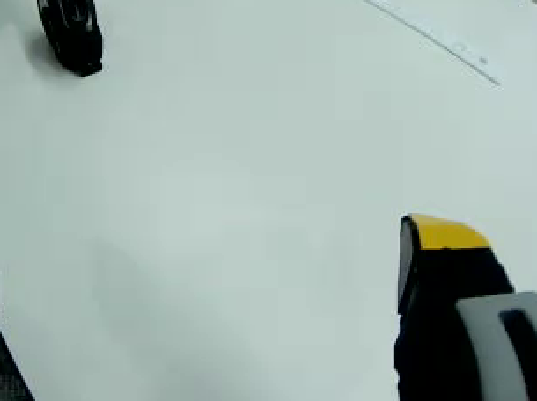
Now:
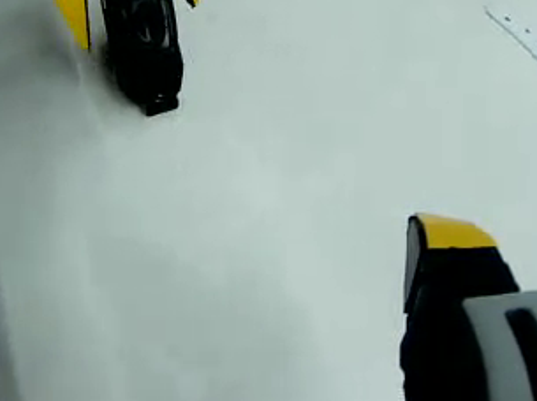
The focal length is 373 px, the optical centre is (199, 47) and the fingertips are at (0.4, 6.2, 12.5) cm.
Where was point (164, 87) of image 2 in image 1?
[91, 57]
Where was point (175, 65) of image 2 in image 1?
[97, 39]
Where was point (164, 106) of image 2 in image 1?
[92, 70]
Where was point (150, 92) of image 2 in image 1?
[82, 61]
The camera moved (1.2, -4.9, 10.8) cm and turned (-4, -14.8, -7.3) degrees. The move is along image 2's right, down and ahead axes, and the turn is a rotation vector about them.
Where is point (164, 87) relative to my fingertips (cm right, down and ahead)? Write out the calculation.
In image 1: (91, 57)
Lens distortion: small
With the camera's turn undone = (91, 57) rotated by (4, 14.8, 7.3) degrees = (191, 24)
Parallax in y = 24 - 87 = -63 px
Pixels from centre = 24 - 47 = -23 px
Depth = (focal length · move down - pixels from centre · move ahead) / parallax = (373 · (-4.9) - (-23) · 10.8) / (-63) = (-1827.7 - (-248.4)) / (-63) = -1579.3 / (-63) = 25.1 cm
Right of the camera = (x - centre x) · depth / focal length = (164 - 199) · 25.1 / 373 = -2.4 cm
Down from the camera = (y - centre y) · depth / focal length = (87 - 47) · 25.1 / 373 = 2.7 cm
From the fingertips = (right, down, depth) - fingertips = (-2.4, 2.7, 25.1) - (0.4, 6.2, 12.5) = (-2.8, -3.5, 12.6) cm
Between the fingers? no
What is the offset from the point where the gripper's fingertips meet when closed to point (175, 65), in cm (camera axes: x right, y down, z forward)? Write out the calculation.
In image 1: (97, 39)
Lens distortion: small
With the camera's turn undone = (97, 39) rotated by (4, 14.8, 7.3) degrees = (199, 7)
Parallax in y = 7 - 65 = -58 px
Pixels from centre = 7 - 47 = -40 px
Depth = (focal length · move down - pixels from centre · move ahead) / parallax = (373 · (-4.9) - (-40) · 10.8) / (-58) = (-1827.7 - (-432)) / (-58) = -1395.7 / (-58) = 24.1 cm
Right of the camera = (x - centre x) · depth / focal length = (175 - 199) · 24.1 / 373 = -1.6 cm
Down from the camera = (y - centre y) · depth / focal length = (65 - 47) · 24.1 / 373 = 1.2 cm
From the fingertips = (right, down, depth) - fingertips = (-1.6, 1.2, 24.1) - (0.4, 6.2, 12.5) = (-2.0, -5.0, 11.6) cm
Between the fingers? no
